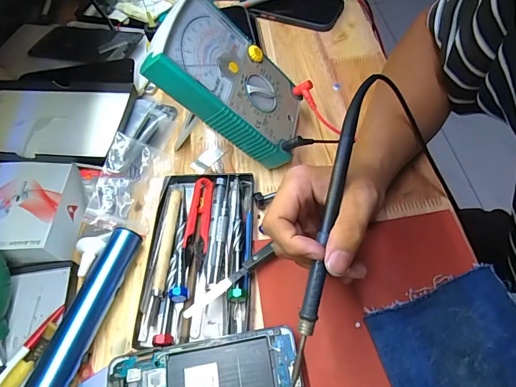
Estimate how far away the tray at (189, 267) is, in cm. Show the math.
Opposite edges: (192, 175), (186, 342)
Physical size: about 16.0 cm
Size in the image = sqrt((192 - 186)^2 + (342 - 175)^2) = 167 px
Focal length: about 370 px
Distance from the camera = focal length * physical size / size in the image = 370 * 16.0 / 167 = 35.4 cm
